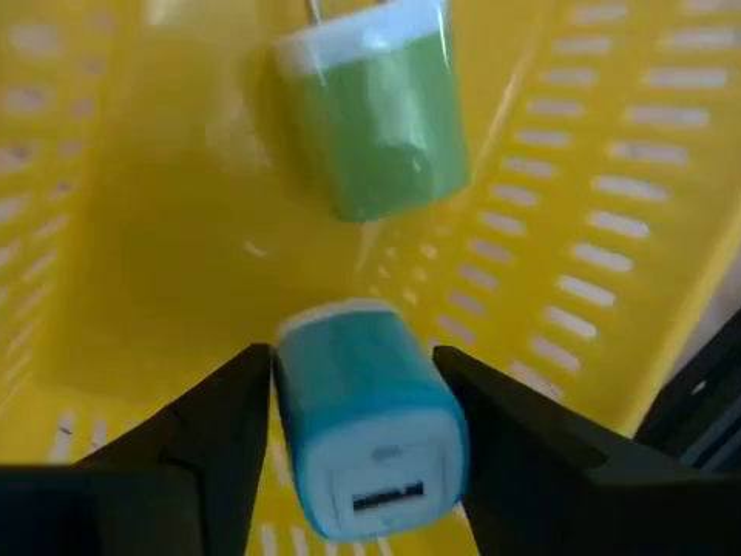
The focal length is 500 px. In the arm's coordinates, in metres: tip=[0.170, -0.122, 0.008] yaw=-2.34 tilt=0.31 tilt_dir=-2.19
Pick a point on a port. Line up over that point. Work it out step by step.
Port: at (371, 501)
Spot straight below the gripper: (353, 365)
Offset right in the picture ≈ -0.010 m (measured in the arm's xy plane; from this camera angle, the point appears right of the landing spot)
Offset up in the picture ≈ -0.005 m
Picture right, in the arm's axes = (cos(yaw), sin(yaw)) = (cos(-2.34), sin(-2.34)) = (-0.696, -0.718)
Picture up, in the arm's axes = (-sin(yaw), cos(yaw)) = (0.718, -0.696)
Move = offset right × picture right + offset up × picture up = -0.010 × (-0.696, -0.718) + (-0.005) × (0.718, -0.696) = (0.003, 0.011) m
Goal = tip + move = (0.170, -0.122) + (0.003, 0.011) = (0.173, -0.111) m
Distance to move = √(0.003² + 0.011²) = 0.011 m
Lined up to begin with (within 0.02 m)? 0.011 < 0.02, so yes
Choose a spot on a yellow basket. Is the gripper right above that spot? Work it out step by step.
Yellow basket: at (116, 233)
Spot straight below the gripper: (353, 365)
Offset right in the picture ≈ -0.047 m
Offset up in the picture ≈ 0.028 m
Picture right, in the arm's axes = (cos(yaw), sin(yaw)) = (cos(-2.34), sin(-2.34)) = (-0.696, -0.718)
Picture up, in the arm's axes = (-sin(yaw), cos(yaw)) = (0.718, -0.696)
Move = offset right × picture right + offset up × picture up = -0.047 × (-0.696, -0.718) + 0.028 × (0.718, -0.696) = (0.053, 0.014) m
Goal = tip + move = (0.170, -0.122) + (0.053, 0.014) = (0.223, -0.108) m
Distance to move = √(0.053² + 0.014²) = 0.055 m
Lined up (within 0.02 m)? 0.055 ≥ 0.02, so no
